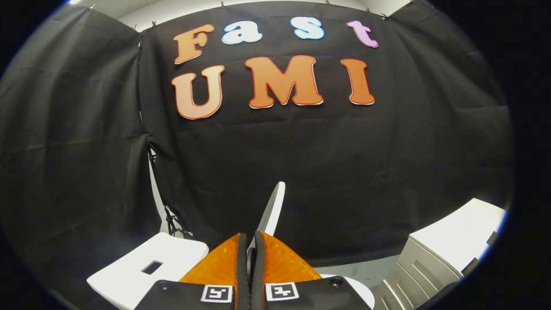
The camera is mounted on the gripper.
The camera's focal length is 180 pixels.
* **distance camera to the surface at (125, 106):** 0.797 meters
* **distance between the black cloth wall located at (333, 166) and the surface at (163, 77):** 1.256 meters
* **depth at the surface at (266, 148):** 0.990 meters
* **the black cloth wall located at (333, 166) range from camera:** 0.990 meters
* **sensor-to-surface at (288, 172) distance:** 1.007 meters
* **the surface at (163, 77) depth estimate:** 0.965 meters
